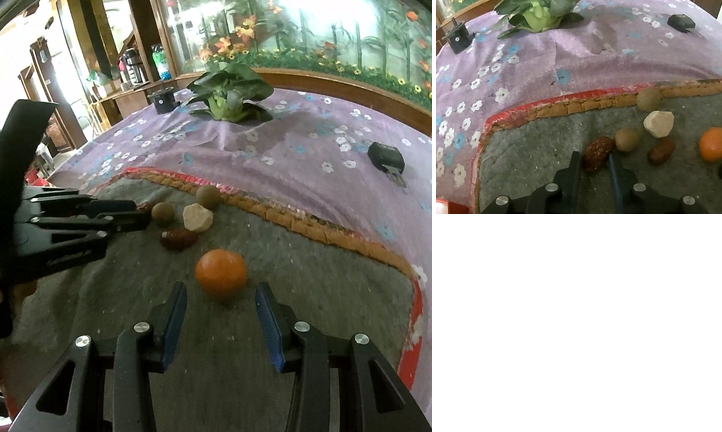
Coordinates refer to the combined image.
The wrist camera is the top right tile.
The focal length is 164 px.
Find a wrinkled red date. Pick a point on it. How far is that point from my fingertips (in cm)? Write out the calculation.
Where the fingertips would meet: pixel (593, 161), depth ≈ 13.1 cm
Wrinkled red date: pixel (598, 152), depth ≈ 12.4 cm
Ahead = object depth - fingertip depth = 12.4 - 13.1 = -0.7 cm
Right of the fingertips ≈ 0.3 cm
Down from the fingertips ≈ -0.9 cm
Distance = √(ahead² + right² + down²) = √((-0.7)² + 0.3² + (-0.9)²) = 1.2 cm
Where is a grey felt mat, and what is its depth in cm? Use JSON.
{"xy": [527, 162], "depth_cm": 13.2}
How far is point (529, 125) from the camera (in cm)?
14.8
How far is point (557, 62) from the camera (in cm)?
19.2
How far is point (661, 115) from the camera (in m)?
0.133
